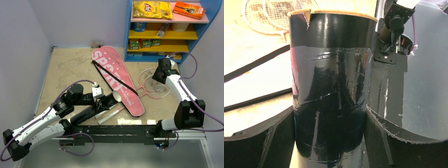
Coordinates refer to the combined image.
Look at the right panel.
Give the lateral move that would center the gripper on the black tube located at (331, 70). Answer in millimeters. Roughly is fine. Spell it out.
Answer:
four millimetres to the right
